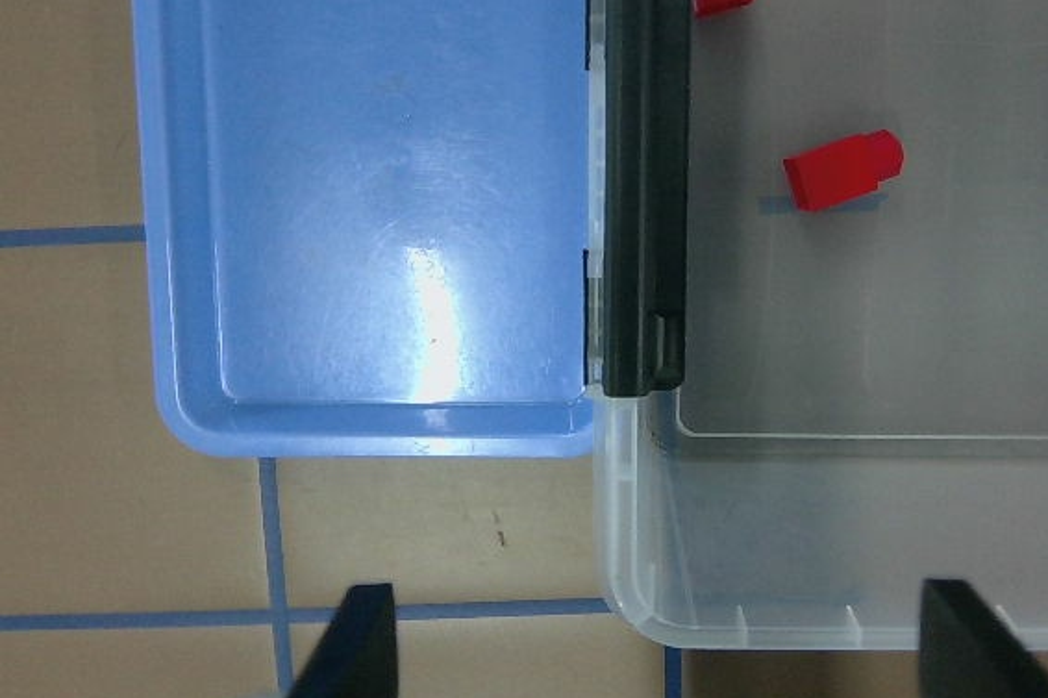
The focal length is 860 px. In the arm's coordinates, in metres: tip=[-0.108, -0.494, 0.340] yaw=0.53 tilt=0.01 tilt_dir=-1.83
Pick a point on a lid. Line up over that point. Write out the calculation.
Lid: pixel (360, 4)
Going straight down, the gripper lands at: (634, 383)
Error right in the image ≈ -0.147 m
Error up in the image ≈ 0.176 m
Image right, in the arm's axes = (cos(yaw), sin(yaw)) = (cos(0.53), sin(0.53)) = (0.863, 0.506)
Image up, in the arm's axes = (-sin(yaw), cos(yaw)) = (-0.506, 0.863)
Move = error right × image right + error up × image up = -0.147 × (0.863, 0.506) + 0.176 × (-0.506, 0.863) = (-0.216, 0.078) m
New position = tip + move = (-0.108, -0.494) + (-0.216, 0.078) = (-0.324, -0.416) m
Distance to move = √((-0.216)² + 0.078²) = 0.230 m
Already lined up (within 0.02 m)? 0.230 ≥ 0.02, so no
